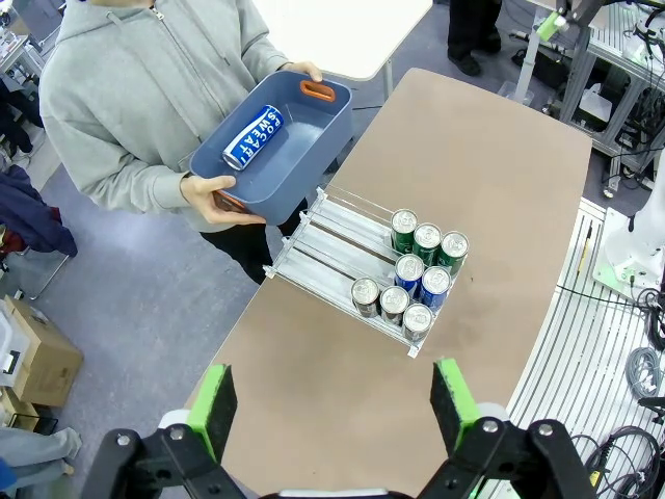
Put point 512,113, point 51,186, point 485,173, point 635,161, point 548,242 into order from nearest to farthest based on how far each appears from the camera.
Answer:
point 548,242 → point 485,173 → point 512,113 → point 635,161 → point 51,186

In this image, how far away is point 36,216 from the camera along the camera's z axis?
5.629ft

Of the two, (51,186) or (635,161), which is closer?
(635,161)

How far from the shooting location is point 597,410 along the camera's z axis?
71.4cm

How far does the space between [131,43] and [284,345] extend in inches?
25.89

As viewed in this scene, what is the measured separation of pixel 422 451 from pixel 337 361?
0.256 meters

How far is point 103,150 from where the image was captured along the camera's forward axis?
569 millimetres

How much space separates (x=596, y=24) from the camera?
1062mm

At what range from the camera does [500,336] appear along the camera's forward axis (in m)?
0.715

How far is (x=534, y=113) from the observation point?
92.0 centimetres

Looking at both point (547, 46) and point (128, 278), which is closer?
point (128, 278)

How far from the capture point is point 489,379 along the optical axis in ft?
2.243

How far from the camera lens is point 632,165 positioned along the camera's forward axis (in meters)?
1.614

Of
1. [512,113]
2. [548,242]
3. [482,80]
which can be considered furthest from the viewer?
[482,80]

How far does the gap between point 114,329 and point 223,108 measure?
1.699m

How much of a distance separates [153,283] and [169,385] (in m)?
0.579

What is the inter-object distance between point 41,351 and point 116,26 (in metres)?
1.773

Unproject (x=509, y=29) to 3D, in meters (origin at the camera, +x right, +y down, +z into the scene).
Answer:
(1.390, -1.757, 2.363)

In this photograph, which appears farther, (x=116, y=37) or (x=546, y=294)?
(x=546, y=294)

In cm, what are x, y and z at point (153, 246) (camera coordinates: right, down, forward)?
(-105.4, -2.8, 200.8)

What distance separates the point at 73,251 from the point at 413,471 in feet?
7.788

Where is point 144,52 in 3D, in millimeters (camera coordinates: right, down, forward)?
(-315, -332, 505)

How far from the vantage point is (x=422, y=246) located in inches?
26.32
